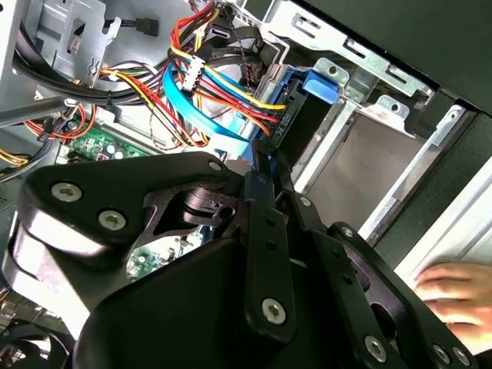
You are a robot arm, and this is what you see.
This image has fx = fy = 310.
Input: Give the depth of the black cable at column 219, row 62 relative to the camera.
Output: Maybe 21.9 cm.
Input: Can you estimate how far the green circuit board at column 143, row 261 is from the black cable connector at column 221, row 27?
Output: Around 26.5 cm, point to point.
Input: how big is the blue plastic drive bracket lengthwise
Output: 1.7 cm or so.
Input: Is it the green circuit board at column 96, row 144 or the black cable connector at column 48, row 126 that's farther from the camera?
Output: The green circuit board is deeper.
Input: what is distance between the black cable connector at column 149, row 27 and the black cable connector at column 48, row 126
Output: Approximately 12.4 cm.
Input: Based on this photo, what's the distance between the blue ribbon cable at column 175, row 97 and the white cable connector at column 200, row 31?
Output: Approximately 8.1 cm.
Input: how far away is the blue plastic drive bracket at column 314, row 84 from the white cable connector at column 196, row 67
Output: About 5.5 cm apart.
